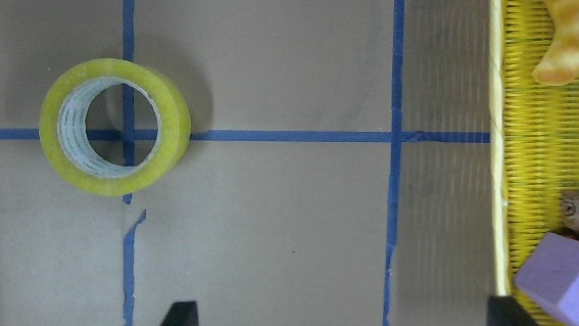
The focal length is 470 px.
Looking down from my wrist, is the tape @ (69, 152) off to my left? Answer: Yes
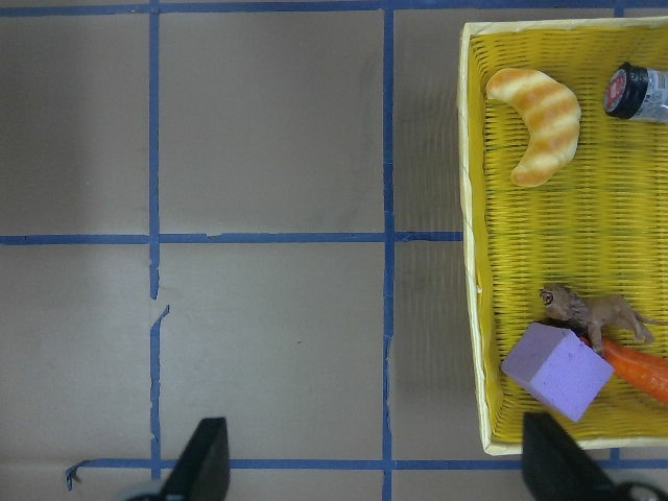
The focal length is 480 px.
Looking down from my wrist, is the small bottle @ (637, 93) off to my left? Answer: No
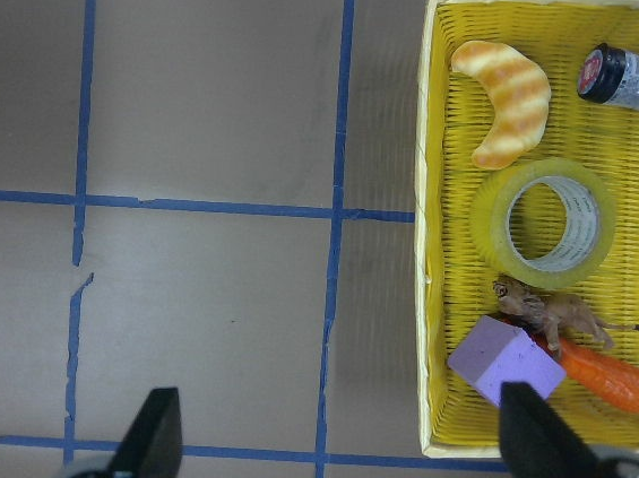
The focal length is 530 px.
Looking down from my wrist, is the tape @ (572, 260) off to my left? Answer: No
